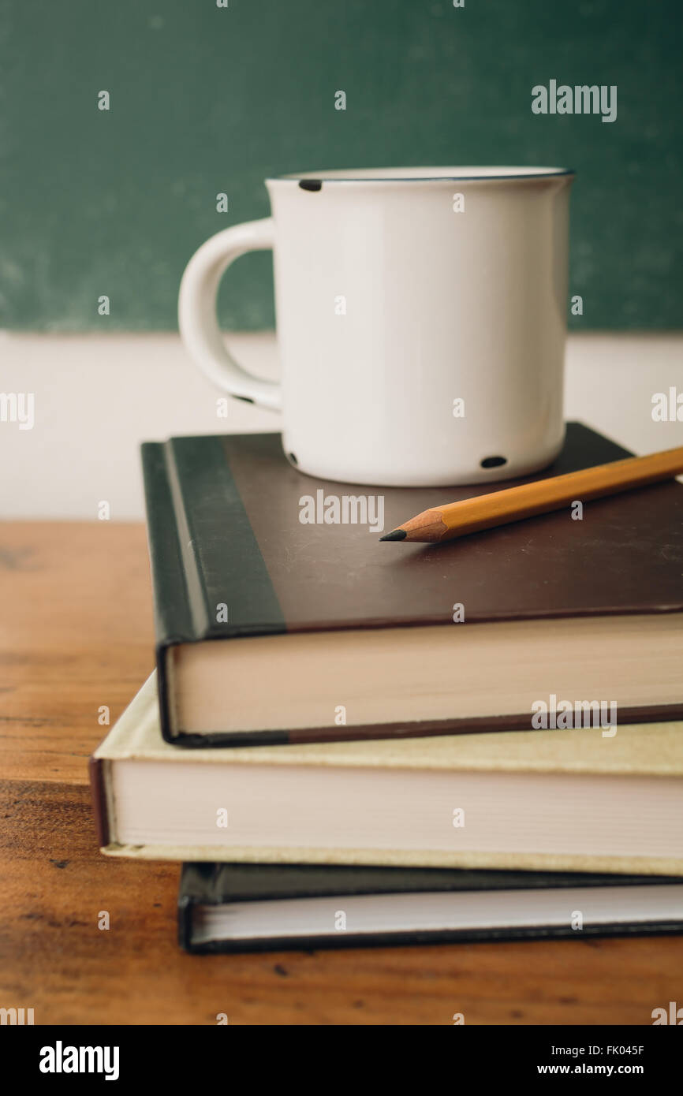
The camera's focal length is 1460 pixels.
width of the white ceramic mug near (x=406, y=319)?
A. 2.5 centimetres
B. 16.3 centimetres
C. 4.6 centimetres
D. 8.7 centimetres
D.
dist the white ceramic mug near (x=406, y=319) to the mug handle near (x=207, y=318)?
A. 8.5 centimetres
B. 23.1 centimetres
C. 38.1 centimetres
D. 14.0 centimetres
A.
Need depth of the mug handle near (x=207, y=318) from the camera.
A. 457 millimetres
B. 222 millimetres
A.
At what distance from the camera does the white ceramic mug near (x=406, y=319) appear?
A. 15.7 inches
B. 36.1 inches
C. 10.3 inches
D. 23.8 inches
A.
